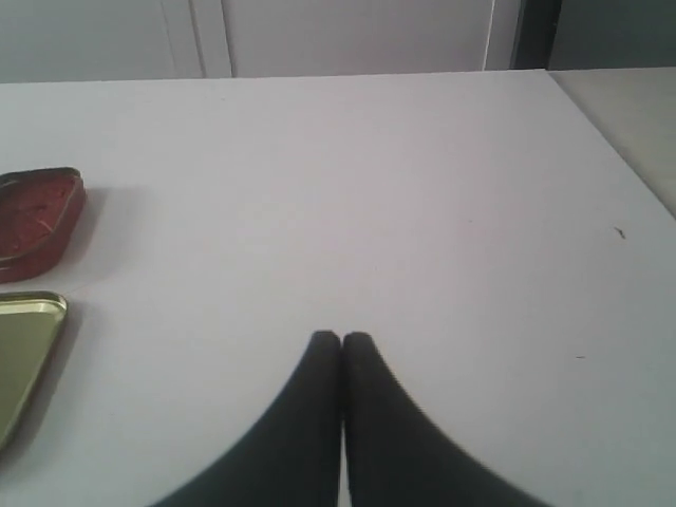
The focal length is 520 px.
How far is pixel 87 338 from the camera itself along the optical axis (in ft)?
1.104

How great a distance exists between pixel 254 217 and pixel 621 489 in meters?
0.312

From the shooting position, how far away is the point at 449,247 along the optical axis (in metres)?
0.403

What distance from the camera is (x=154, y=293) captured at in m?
0.369

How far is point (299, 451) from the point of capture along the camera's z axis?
0.069 meters

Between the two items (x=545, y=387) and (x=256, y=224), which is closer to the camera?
(x=545, y=387)

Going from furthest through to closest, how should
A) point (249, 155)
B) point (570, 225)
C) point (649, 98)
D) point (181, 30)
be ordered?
1. point (181, 30)
2. point (649, 98)
3. point (249, 155)
4. point (570, 225)

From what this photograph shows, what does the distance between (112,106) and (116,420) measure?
17.50 inches

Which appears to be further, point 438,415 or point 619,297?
point 619,297

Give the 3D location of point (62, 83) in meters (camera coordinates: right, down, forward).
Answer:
(-0.356, -0.193, 0.681)

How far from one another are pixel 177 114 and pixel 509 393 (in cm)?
47.4

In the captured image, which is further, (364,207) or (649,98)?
(649,98)

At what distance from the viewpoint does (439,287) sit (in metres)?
0.368

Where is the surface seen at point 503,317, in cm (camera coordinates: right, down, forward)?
(10.9, 5.6, 34.5)

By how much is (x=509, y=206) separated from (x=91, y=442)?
0.349 metres

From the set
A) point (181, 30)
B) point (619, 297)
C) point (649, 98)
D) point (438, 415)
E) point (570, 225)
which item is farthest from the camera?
point (181, 30)

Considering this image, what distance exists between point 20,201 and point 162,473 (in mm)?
295

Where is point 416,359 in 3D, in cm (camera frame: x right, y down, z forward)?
(4.8, 7.8, 31.9)

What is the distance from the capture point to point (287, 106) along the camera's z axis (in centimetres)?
61.5

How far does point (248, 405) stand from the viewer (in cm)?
29.5

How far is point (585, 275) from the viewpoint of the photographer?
0.375 metres

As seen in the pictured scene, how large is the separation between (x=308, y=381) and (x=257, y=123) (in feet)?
1.711

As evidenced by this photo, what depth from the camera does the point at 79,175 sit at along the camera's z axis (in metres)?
0.458
